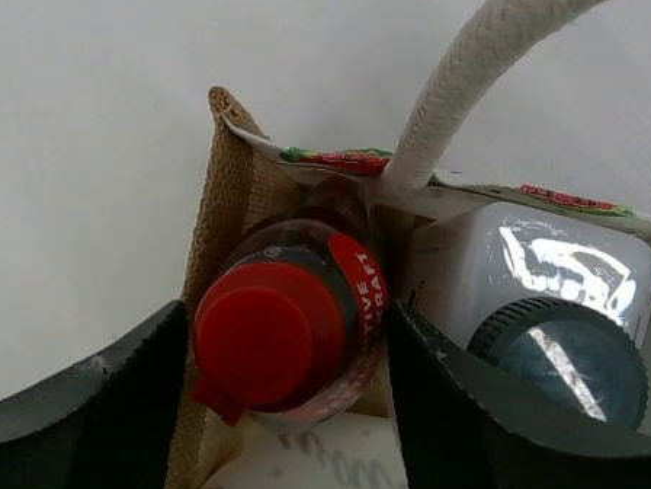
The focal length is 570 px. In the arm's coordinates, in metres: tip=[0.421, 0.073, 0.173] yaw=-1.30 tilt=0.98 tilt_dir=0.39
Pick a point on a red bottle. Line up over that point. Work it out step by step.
Red bottle: at (288, 344)
Spot straight below the gripper: (284, 310)
Gap right in the picture ≈ 0.009 m
Gap up in the picture ≈ -0.004 m
Picture right, in the arm's axes = (cos(yaw), sin(yaw)) = (cos(-1.30), sin(-1.30)) = (0.267, -0.964)
Picture up, in the arm's axes = (-sin(yaw), cos(yaw)) = (0.964, 0.267)
Move = gap right × picture right + gap up × picture up = 0.009 × (0.267, -0.964) + (-0.004) × (0.964, 0.267) = (-0.001, -0.010) m
Goal = tip + move = (0.421, 0.073) + (-0.001, -0.010) = (0.420, 0.063) m
Distance to move = √((-0.001)² + (-0.010)²) = 0.010 m
Lined up to begin with (within 0.02 m)? 0.010 < 0.02, so yes
